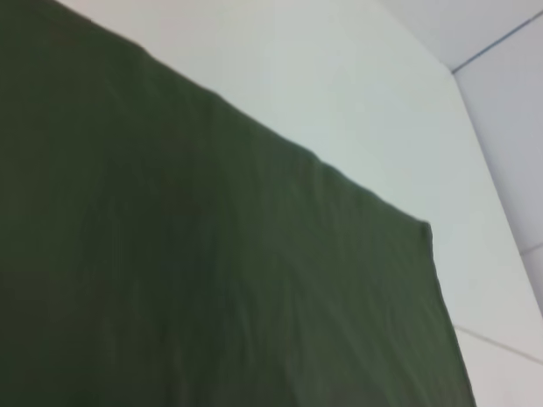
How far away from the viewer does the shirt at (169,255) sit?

About 0.317 metres from the camera.

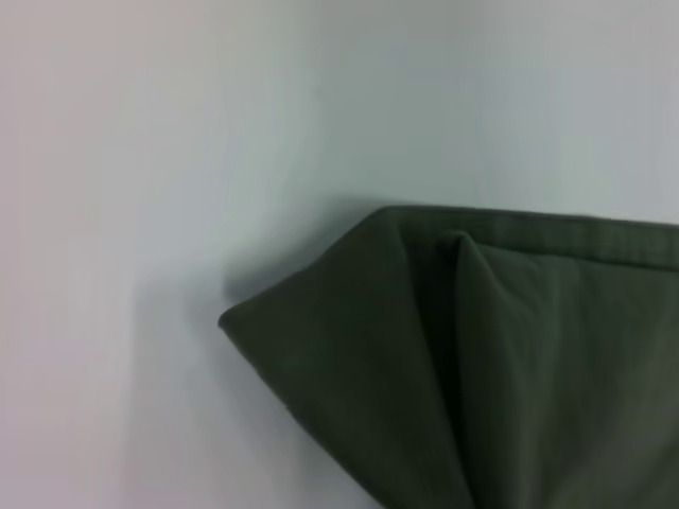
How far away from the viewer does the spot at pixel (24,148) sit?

About 0.176 metres from the camera.

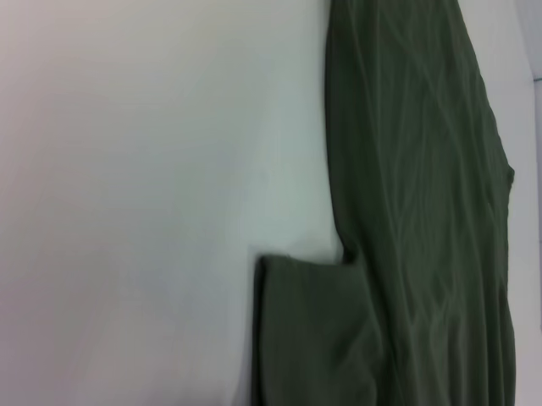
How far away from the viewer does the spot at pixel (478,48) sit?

About 0.649 metres from the camera.

